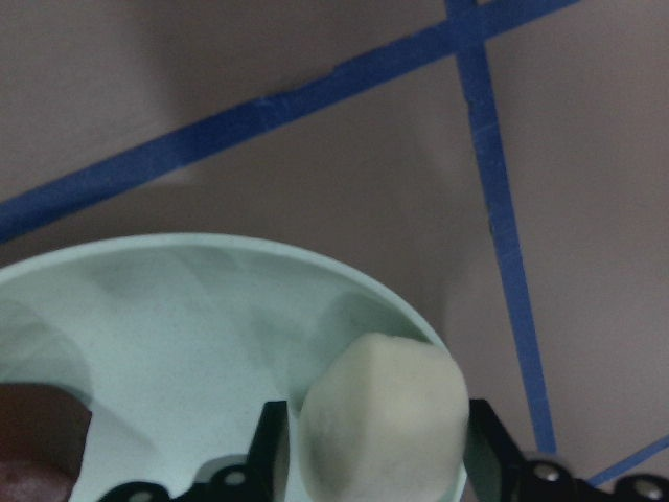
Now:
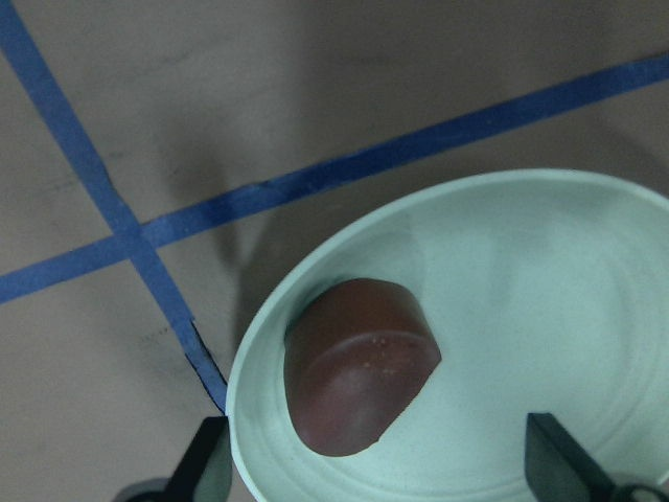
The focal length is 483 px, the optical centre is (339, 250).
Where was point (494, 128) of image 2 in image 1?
[117, 184]
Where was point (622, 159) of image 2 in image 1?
[294, 204]
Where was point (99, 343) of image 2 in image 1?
out of view
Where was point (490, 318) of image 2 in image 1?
[193, 401]
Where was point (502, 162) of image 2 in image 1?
[142, 223]
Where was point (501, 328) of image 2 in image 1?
[211, 410]
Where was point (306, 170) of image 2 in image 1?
out of view
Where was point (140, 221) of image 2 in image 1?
out of view
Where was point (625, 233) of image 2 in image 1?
[308, 288]
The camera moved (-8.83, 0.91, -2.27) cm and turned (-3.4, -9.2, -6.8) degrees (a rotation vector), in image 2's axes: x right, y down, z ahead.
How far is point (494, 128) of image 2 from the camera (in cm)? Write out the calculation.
Match in image 1: (117, 184)
Lens distortion: small
Without the rotation = (117, 184) rotated by (3.4, 9.2, 6.8) degrees = (214, 139)
Disparity in x = 214 - 494 = -280 px
Pixels from centre = 214 - 339 = -125 px
Depth = (focal length × move right - pixels from centre × move ahead) / disparity = (483 × (-8.83) - (-125) × (-2.27)) / (-280) = (-4264.89 - 283.75) / (-280) = -4548.64 / (-280) = 16.2 cm
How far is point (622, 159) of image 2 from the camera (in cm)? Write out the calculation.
Match in image 1: (294, 204)
Lens distortion: small
Without the rotation = (294, 204) rotated by (3.4, 9.2, 6.8) degrees = (379, 175)
Disparity in x = 379 - 622 = -243 px
Pixels from centre = 379 - 339 = 40 px
Depth = (focal length × move right - pixels from centre × move ahead) / disparity = (483 × (-8.83) - 40 × (-2.27)) / (-243) = (-4264.89 - (-90.8)) / (-243) = -4174.09 / (-243) = 17.2 cm
